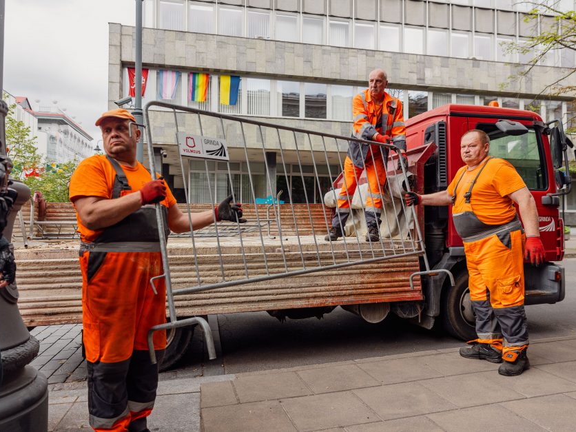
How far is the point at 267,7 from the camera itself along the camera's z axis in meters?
21.9

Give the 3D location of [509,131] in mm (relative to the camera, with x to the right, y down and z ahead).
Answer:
(2357, -894, 4900)

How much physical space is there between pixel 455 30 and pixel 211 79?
43.4 ft

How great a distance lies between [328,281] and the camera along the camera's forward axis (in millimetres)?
4275

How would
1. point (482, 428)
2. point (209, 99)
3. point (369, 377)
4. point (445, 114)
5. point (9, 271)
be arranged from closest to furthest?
point (9, 271) → point (482, 428) → point (369, 377) → point (445, 114) → point (209, 99)

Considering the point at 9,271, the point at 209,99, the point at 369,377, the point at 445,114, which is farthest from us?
the point at 209,99

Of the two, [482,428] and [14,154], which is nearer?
[482,428]

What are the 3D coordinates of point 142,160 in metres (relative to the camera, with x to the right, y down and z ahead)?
(-3.73, -1.43, 11.97)

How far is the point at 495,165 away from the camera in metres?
3.94

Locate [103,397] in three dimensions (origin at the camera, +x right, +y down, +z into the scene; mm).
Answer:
(-950, 935, 2414)

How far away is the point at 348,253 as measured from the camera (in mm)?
4272

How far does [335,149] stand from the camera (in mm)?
4769

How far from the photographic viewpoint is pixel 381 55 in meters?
22.5

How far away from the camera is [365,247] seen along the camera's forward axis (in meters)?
4.42

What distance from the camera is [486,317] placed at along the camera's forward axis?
13.6 ft

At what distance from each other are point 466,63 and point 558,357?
22441 millimetres

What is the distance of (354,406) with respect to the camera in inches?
123

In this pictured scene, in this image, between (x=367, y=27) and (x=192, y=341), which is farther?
(x=367, y=27)

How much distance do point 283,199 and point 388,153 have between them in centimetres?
137

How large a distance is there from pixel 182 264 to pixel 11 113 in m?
21.9

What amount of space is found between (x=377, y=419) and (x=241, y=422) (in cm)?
85

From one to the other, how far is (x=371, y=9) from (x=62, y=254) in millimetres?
23017
